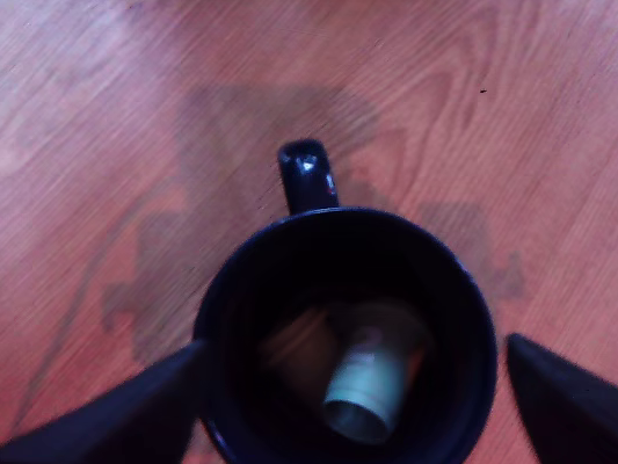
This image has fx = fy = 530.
Operator: Which one is closer to the lens, the table located at (561,103) or the coffee cup located at (226,302), in this image?
Robot: The coffee cup.
Operator: Is pixel (604,167) at a shallower depth than the coffee capsule located at (366,385)? Answer yes or no.
Robot: No.
Operator: ok so pixel (126,447) and pixel (303,129), which one is further away from the camera in this shot
Robot: Pixel (303,129).
Operator: What depth would a depth sensor at the camera report for pixel (314,412), in inches? Don't use digits.
Robot: Nine inches.
Operator: How much distance separates the camera from pixel (362,9), in inches? Don't use digits.
Robot: Eleven inches.
Operator: Tell me how far it is between the coffee cup located at (226,302) and the coffee capsule located at (366,385). Answer in inches. Don't use digits.
Robot: Three inches.
Operator: Pixel (303,129) and the table located at (561,103): distance, in inches? Don't use digits.
Robot: Five inches.
Operator: Distance between pixel (27,273) and pixel (126,447) please
Answer in inches. Don't use digits.
Robot: Seven inches.
